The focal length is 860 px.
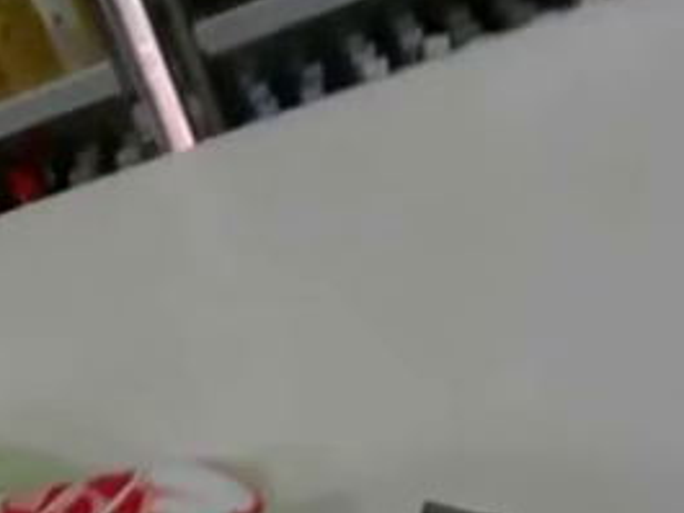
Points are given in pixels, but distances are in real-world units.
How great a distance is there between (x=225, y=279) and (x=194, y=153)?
162 mm

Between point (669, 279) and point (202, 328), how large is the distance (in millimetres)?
200

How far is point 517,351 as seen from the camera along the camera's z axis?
0.331 meters

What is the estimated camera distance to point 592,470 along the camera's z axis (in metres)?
0.277

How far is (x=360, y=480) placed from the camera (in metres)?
0.296

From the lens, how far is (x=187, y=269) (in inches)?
17.67

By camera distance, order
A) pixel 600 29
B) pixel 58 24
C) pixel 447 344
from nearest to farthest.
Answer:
pixel 447 344, pixel 600 29, pixel 58 24

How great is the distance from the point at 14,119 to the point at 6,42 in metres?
0.092

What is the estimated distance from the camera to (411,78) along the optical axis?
0.567 metres

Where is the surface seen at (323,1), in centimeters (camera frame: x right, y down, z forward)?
(-2.6, -30.3, 106.4)

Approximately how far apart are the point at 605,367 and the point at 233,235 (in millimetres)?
220

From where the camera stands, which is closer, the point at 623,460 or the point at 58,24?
the point at 623,460

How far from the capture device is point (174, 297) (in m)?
0.428

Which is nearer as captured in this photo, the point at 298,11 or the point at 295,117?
the point at 295,117

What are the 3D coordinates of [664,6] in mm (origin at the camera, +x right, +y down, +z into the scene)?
(188, -145, 545)

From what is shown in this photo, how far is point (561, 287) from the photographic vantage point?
357 mm

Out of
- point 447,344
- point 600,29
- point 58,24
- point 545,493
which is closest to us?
point 545,493

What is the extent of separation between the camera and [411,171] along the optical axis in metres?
0.467

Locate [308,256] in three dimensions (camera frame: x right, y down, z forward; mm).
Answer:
(-18, 1, 426)

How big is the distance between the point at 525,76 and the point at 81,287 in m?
0.284

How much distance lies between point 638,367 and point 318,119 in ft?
0.980

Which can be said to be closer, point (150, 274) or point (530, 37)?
point (150, 274)

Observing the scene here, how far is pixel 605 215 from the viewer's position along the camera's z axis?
0.390 metres
